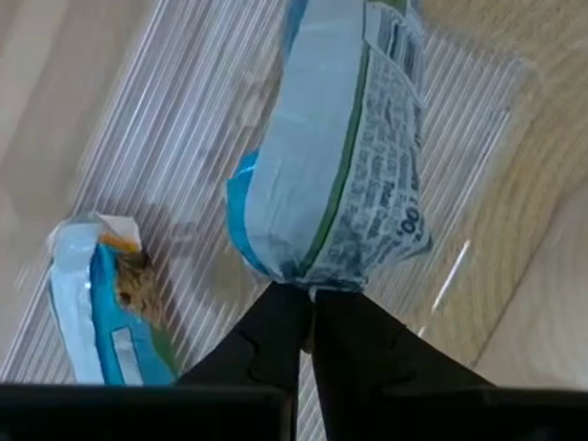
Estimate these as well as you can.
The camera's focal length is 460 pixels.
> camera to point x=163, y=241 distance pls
Depth: 6.0 in.
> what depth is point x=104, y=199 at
Its depth is about 5.8 in.
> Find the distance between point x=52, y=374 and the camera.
It's about 5.9 in away.
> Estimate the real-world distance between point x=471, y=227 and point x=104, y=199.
Just about 4.9 in.
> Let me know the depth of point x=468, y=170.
It's roughly 6.4 in from the lens.
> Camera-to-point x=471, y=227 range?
That's 6.5 in.
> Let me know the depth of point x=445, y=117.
About 6.3 in from the camera.
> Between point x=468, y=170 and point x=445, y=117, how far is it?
Approximately 0.8 in.
